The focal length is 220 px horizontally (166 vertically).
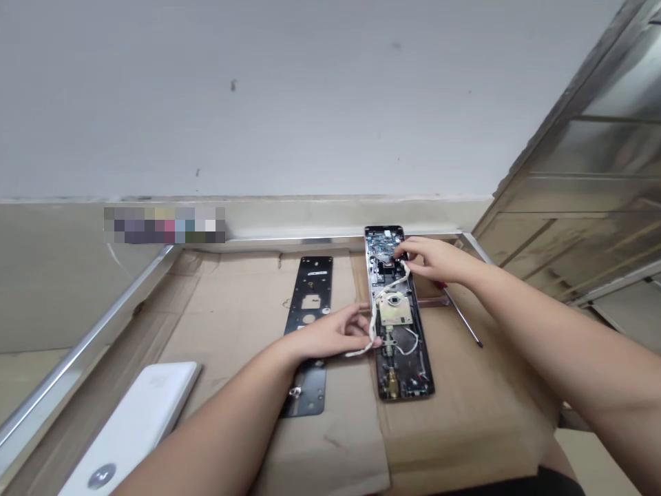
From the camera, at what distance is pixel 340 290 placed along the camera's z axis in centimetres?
45.8

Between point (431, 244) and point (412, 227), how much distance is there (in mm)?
153

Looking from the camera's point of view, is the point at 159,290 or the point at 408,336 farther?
the point at 159,290

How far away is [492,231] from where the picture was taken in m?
0.51

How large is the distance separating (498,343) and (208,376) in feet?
1.56

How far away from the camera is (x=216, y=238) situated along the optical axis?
1.590ft

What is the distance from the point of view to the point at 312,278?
48.3cm

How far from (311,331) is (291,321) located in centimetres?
11.0

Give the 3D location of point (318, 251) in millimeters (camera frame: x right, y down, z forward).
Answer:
(-26, 10, 540)

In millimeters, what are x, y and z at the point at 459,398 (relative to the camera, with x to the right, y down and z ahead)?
(189, 293, 286)

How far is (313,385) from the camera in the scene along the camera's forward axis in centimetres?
33.0

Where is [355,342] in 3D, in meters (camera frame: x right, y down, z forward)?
(0.037, 0.177, 0.304)

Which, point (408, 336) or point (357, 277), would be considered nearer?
point (408, 336)

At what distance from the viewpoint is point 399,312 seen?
1.104 feet

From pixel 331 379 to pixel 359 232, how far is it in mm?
340

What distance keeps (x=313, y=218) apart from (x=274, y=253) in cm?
16.5

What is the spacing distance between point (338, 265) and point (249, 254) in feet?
0.68

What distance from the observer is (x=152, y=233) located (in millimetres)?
475

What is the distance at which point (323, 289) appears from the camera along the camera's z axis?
1.518 ft

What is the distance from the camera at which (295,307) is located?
0.44 meters
